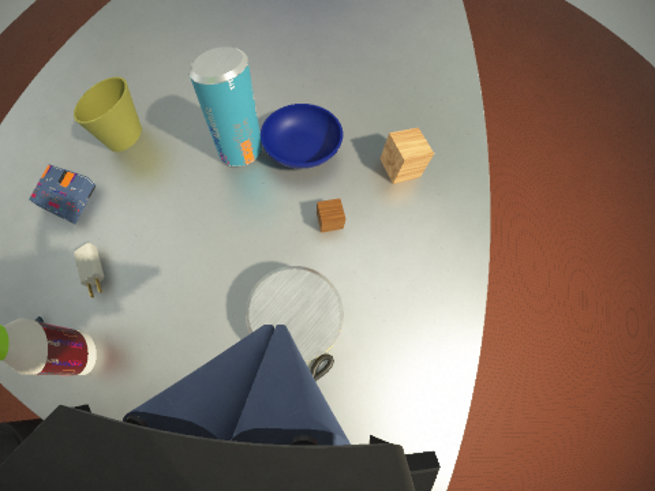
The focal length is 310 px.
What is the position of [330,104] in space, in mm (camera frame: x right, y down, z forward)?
(6, -186, 386)

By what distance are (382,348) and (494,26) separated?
2.445 meters

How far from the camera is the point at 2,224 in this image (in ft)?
0.961

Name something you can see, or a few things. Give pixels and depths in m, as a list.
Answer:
- bottle (38, 348): 0.173 m
- charger (89, 266): 0.268 m
- can (298, 307): 0.260 m
- cup (113, 123): 0.291 m
- bowl (302, 135): 0.359 m
- block (330, 214): 0.304 m

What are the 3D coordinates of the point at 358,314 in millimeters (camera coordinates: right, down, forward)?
(30, 66, 297)

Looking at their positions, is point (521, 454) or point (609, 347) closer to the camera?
point (521, 454)

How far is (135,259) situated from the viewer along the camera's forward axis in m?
0.297

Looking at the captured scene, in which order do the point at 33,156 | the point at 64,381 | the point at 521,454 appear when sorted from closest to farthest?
the point at 64,381
the point at 33,156
the point at 521,454

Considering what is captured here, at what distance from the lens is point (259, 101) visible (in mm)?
380

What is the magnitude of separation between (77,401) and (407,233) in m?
0.413

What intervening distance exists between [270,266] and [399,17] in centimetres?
53.7

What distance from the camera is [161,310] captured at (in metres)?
0.282

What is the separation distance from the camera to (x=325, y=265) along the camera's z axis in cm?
31.1

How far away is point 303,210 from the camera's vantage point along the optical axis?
33.0 centimetres

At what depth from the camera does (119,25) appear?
459 millimetres

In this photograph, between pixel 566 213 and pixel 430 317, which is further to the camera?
pixel 566 213

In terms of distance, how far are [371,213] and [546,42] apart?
8.843 ft

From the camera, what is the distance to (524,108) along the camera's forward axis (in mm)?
1337
